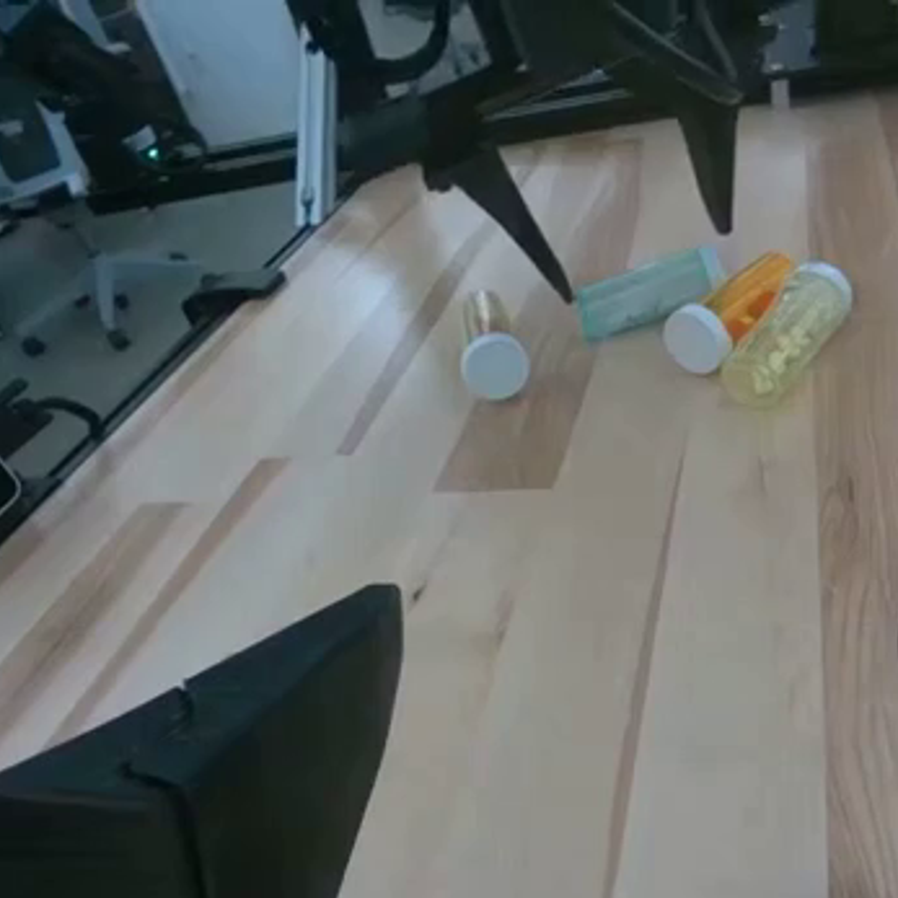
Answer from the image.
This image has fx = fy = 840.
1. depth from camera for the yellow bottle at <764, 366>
Maybe 31 centimetres.
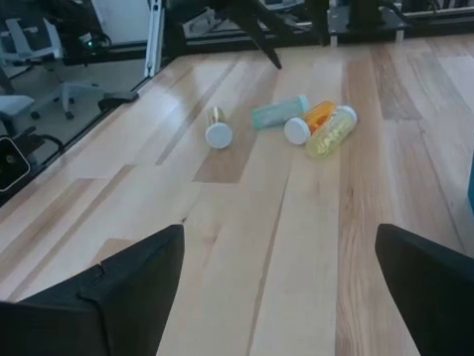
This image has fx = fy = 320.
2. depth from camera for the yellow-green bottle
Maybe 31 centimetres.
